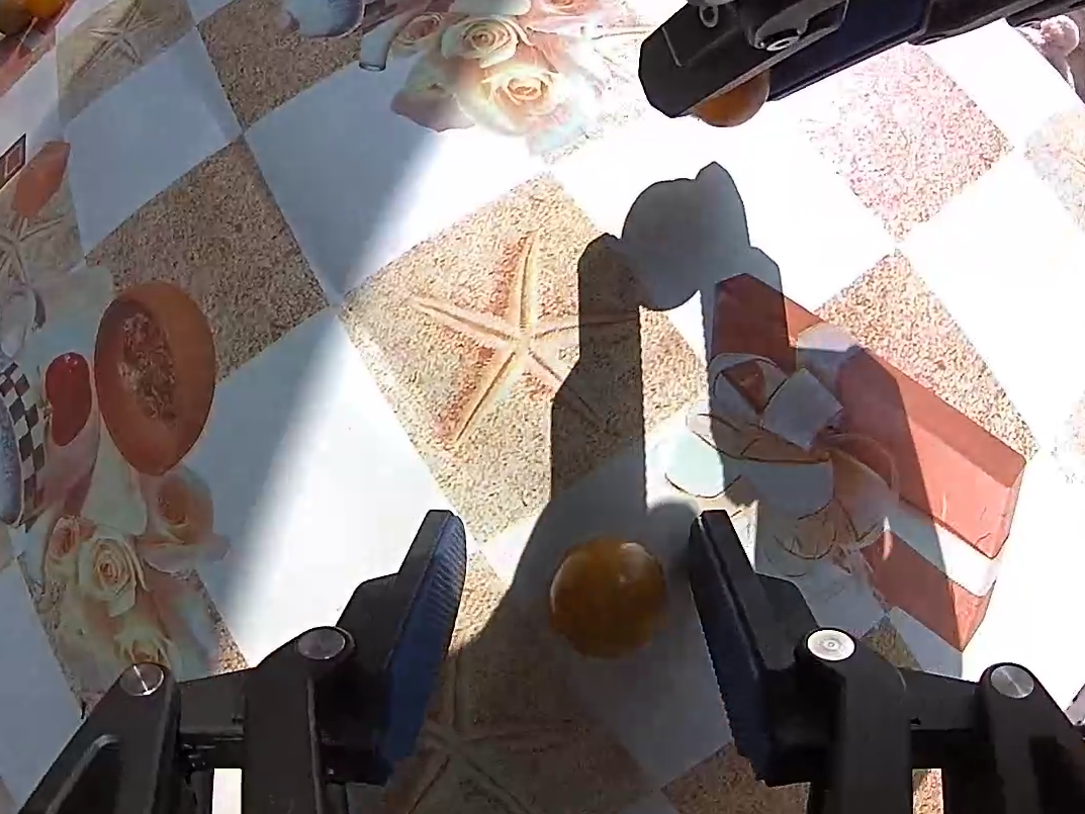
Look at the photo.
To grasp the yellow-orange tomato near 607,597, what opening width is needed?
23 mm
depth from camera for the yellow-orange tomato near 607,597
Somewhere near 113 mm.
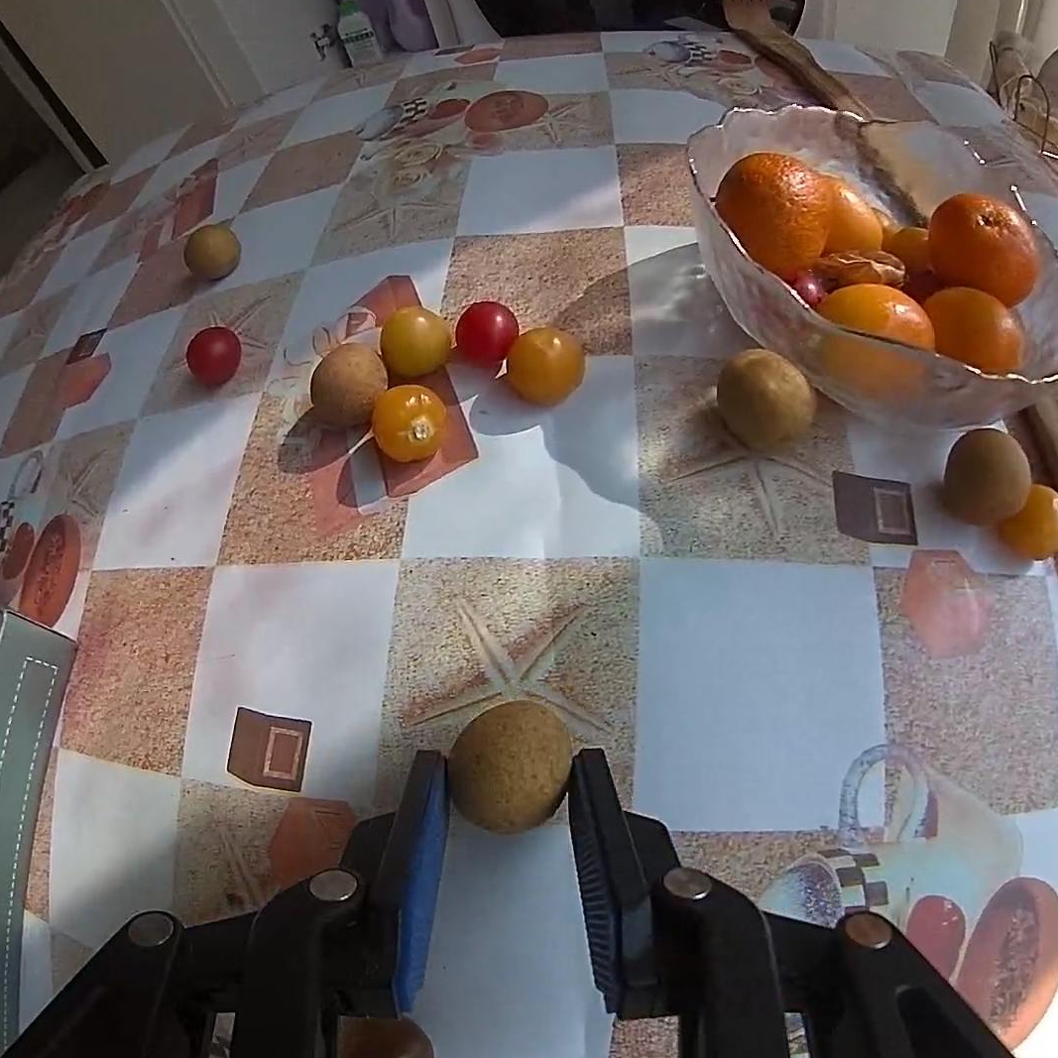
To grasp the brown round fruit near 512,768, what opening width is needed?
24 mm
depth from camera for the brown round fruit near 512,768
Somewhere near 110 mm.
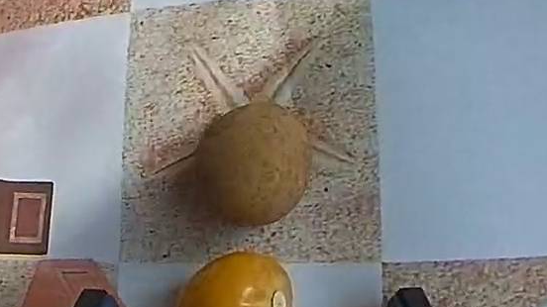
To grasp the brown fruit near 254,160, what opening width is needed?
24 mm
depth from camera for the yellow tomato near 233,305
Somewhere near 118 mm.
